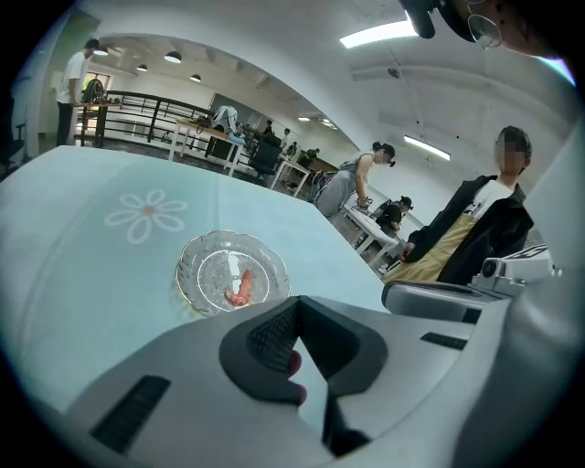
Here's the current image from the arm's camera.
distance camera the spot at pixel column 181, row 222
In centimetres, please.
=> ~21.6 cm
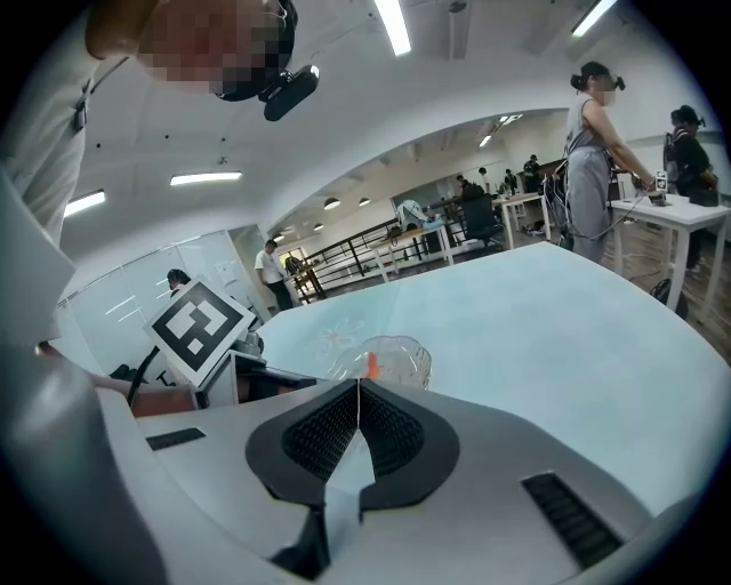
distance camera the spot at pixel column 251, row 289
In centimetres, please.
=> ~321.2 cm
